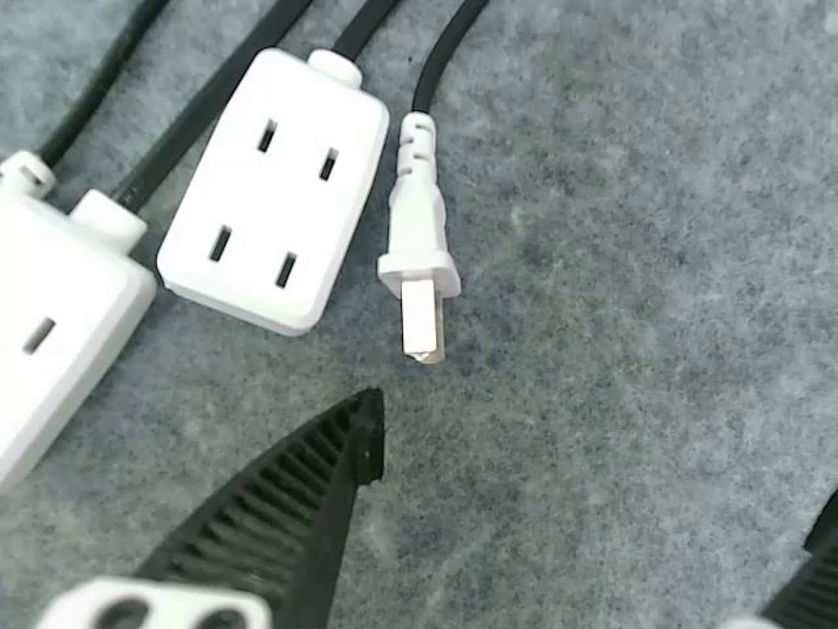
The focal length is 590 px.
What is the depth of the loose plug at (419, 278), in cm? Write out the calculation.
Physical size ≈ 4.5 cm
Edges: (399, 151), (433, 363)
Apparent size = √((433 - 399)² + (363 - 151)²) = 215 px
Depth = focal length · physical size / apparent size = 590 · 4.5 / 215 = 12.3 cm
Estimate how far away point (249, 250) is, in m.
0.10
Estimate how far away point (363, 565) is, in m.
0.13
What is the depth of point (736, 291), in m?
0.15
